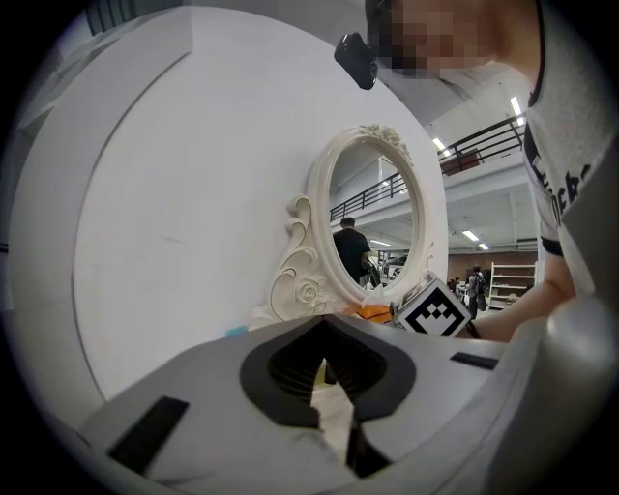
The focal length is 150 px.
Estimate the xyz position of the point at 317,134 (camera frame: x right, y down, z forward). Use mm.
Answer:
(2, -344, 391)

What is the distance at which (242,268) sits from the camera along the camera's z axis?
0.31 m

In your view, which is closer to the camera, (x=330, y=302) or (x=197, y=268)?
(x=197, y=268)

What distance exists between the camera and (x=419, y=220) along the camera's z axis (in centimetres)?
56.3

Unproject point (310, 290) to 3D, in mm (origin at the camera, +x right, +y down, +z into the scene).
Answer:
(-15, 111, 346)

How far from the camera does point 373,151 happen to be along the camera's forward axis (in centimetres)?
49.2

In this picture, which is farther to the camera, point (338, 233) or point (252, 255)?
point (338, 233)

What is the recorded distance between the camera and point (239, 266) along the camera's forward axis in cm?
31.2

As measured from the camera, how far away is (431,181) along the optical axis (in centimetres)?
65.7

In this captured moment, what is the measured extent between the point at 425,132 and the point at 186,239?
4.602 feet

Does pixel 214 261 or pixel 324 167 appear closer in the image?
pixel 214 261

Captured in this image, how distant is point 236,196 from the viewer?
313 millimetres

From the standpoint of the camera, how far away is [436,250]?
0.63 m

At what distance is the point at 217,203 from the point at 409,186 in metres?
0.72

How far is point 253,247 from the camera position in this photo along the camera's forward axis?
12.77 inches

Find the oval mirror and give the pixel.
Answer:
(372,226)

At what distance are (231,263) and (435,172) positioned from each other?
1.14 metres

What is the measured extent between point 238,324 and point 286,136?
1.700 feet
